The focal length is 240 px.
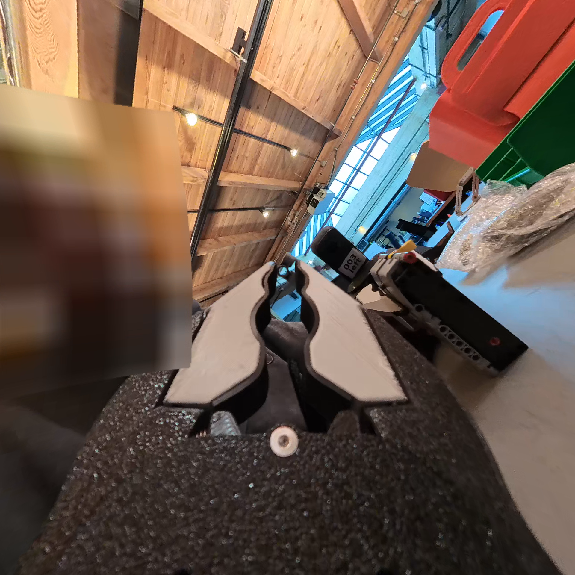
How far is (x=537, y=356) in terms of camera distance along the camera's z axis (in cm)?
16.3

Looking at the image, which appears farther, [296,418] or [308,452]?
[296,418]

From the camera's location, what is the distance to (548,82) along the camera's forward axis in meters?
0.470

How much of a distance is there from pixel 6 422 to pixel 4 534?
98mm

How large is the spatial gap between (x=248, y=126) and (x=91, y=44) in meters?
2.212

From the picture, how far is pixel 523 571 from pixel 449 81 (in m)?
0.802

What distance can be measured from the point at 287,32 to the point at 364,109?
2.238 meters

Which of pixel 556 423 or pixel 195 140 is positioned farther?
pixel 195 140

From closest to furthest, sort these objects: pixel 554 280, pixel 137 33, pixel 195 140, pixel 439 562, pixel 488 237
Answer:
pixel 439 562, pixel 554 280, pixel 488 237, pixel 137 33, pixel 195 140

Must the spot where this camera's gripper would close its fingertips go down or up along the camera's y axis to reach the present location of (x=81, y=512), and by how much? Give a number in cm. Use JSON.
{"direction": "down", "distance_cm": 5.7}

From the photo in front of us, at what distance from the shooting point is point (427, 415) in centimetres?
6.0

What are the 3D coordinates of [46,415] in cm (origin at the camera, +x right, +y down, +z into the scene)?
(-24.3, 12.9, 24.3)

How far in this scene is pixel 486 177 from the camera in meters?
0.518

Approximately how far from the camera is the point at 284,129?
4.005m

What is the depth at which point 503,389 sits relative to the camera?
167mm

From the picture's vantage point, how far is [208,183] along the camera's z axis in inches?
121.73

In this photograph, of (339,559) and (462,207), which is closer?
(339,559)

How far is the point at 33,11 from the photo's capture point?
1.205m

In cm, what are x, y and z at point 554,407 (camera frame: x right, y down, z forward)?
(14.3, 6.4, 13.0)

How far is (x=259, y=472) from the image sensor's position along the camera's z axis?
4.7cm

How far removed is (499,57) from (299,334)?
0.691 m

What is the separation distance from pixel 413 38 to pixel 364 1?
1.170 metres

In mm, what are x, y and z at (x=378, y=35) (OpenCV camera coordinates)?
(1527, -4247, 4066)

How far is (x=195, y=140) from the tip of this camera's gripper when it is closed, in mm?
3510

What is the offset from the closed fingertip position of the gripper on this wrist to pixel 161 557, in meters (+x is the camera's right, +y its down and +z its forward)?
(-0.019, 0.057, -0.115)

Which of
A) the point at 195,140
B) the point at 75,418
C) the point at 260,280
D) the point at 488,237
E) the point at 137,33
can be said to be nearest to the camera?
the point at 260,280

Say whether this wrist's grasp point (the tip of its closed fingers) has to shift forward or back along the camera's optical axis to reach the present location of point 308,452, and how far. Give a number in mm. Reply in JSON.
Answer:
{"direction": "back", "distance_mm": 102}
